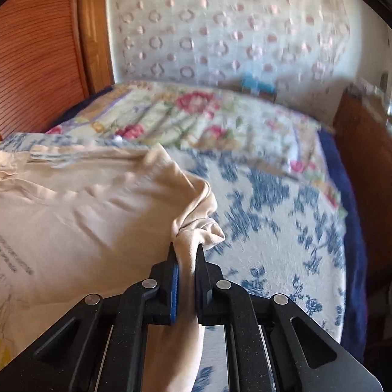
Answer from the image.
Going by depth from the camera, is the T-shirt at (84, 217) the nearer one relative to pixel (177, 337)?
No.

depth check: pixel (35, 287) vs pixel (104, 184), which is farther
pixel (104, 184)

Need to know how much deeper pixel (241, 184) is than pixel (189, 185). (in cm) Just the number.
2.7

